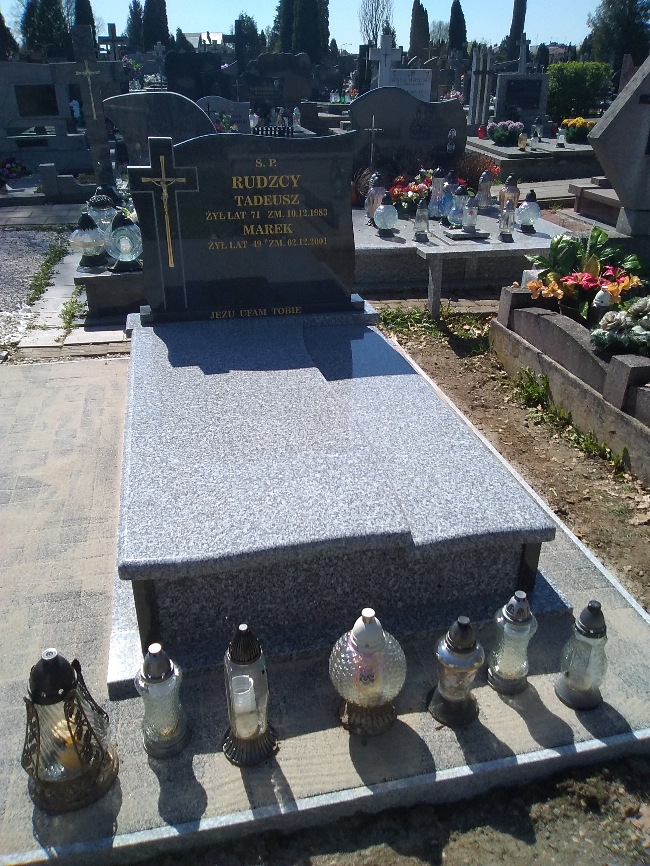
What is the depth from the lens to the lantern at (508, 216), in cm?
482.4
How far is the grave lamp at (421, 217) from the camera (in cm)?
519.5
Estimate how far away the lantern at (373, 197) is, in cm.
527.8
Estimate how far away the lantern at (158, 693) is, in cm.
154.5
